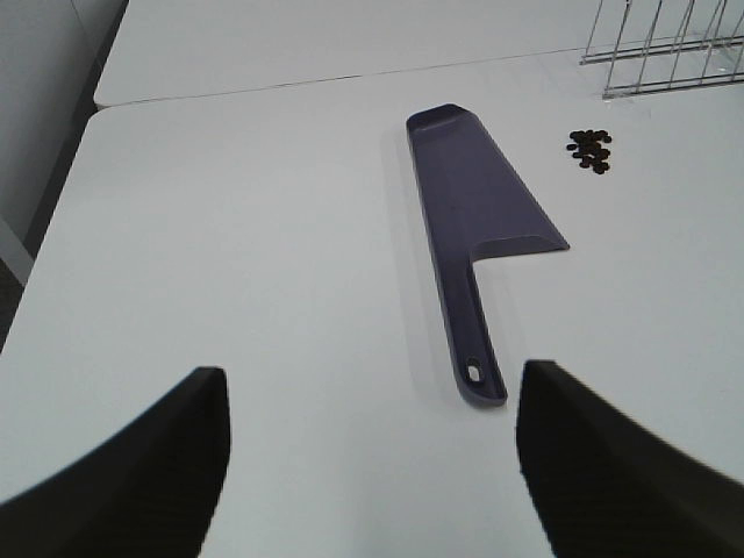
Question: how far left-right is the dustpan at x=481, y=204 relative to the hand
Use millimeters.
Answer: right by 106

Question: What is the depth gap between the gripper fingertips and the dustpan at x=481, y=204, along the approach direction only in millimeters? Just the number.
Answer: 393

